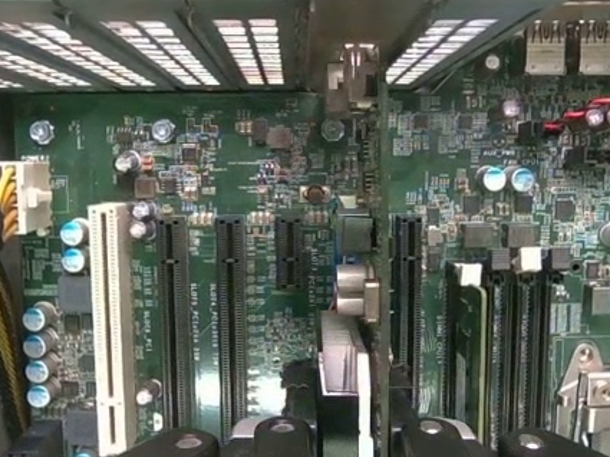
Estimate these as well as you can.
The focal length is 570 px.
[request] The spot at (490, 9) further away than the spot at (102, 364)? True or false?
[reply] false
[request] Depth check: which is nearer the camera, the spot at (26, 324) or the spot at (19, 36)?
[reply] Of the spot at (26, 324) and the spot at (19, 36), the one in front from the camera's view is the spot at (19, 36).
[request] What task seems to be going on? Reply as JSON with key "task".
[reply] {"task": "inserting or removing an expansion card in a computer"}
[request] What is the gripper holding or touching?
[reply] An upright circuit card is between the black fingers, though it isn't clear whether they are gripping it firmly.
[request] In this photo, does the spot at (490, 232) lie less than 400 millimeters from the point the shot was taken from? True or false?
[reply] true
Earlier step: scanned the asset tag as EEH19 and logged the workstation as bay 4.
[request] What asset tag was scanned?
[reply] The scanned asset tag was EEH19.
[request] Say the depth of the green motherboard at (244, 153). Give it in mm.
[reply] The distance between the lens and the green motherboard at (244, 153) is 197 millimeters.
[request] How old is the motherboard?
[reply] Can't tell from the photo.
